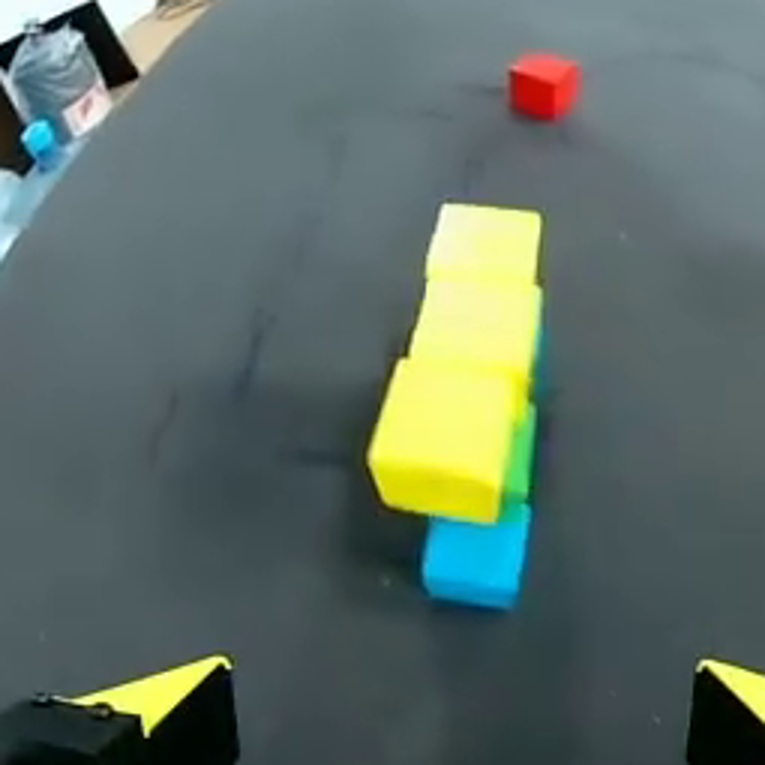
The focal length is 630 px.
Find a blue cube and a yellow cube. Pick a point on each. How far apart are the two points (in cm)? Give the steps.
Blue cube: at (475, 562), depth ≈ 19.8 cm
Yellow cube: at (448, 418), depth ≈ 15.4 cm
Offset across the image ≈ 4.5 cm
Depth offset = 19.8 − 15.4 = 4.4 cm
Distance = √(offset across the image² + depth offset²) = √(4.5² + 4.4²) = 6.3 cm
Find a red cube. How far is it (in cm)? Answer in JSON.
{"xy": [541, 82], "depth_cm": 32.5}
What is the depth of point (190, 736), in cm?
8.4
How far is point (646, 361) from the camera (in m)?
0.266
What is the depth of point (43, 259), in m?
0.320
